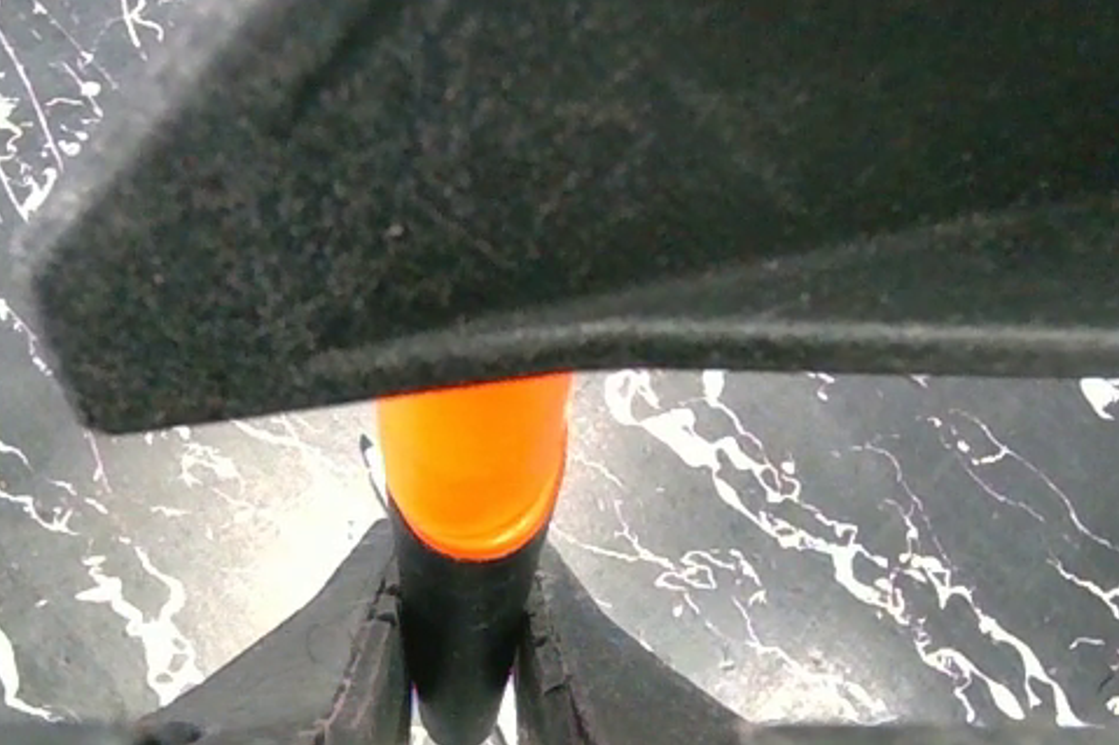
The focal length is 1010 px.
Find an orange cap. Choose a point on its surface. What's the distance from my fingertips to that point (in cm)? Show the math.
Where the fingertips would meet: at (463, 548), depth ≈ 14.9 cm
Orange cap: at (473, 440), depth ≈ 8.2 cm
Forward = object depth - fingertip depth = 8.2 - 14.9 = -6.7 cm
Right of the fingertips ≈ 0.2 cm
Down from the fingertips ≈ -1.7 cm
Distance = √(forward² + right² + down²) = √((-6.7)² + 0.2² + (-1.7)²) = 6.9 cm
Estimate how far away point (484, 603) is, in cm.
10.4
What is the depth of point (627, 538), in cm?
36.1
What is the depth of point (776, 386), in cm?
39.1
